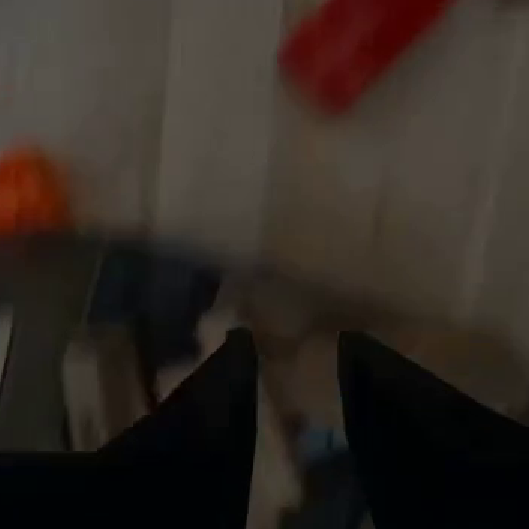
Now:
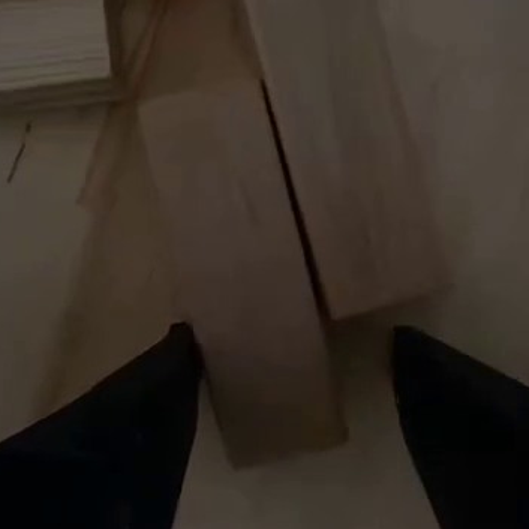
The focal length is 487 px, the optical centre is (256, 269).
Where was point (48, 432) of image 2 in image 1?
on the gripper
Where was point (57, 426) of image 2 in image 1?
on the gripper
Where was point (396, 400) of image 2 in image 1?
on the gripper
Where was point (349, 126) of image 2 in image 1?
out of view
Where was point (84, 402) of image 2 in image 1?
on the gripper
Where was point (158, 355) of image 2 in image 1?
on the gripper
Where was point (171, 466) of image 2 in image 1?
on the gripper
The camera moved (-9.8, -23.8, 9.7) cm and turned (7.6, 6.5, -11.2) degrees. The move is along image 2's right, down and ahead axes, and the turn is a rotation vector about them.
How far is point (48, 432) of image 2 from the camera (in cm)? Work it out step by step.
Match in image 1: it moves with the camera, so can't triangulate
Estimated depth ~ 6.0 cm
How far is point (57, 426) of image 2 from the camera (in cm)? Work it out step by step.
Match in image 1: it moves with the camera, so can't triangulate
Estimated depth ~ 6.2 cm
